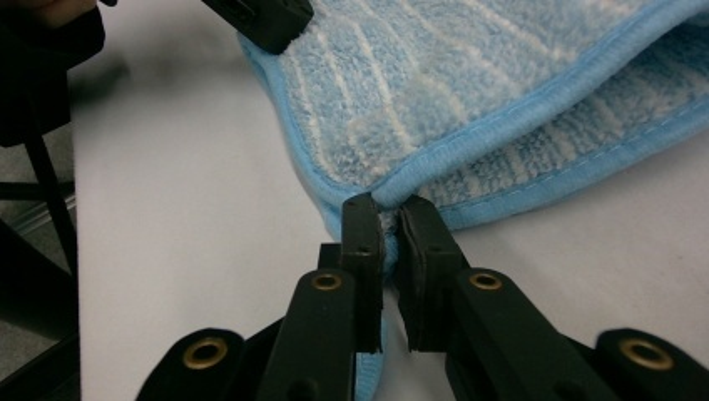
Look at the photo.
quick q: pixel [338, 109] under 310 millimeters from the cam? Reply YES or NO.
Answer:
YES
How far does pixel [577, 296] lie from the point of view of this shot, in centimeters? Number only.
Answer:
9.9
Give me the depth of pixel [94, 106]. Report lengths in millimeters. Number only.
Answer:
201
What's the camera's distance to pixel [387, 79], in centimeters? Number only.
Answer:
13.9
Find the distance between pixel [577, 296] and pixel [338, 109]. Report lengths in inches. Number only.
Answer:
3.8
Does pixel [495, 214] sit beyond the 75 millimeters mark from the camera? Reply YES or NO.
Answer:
YES
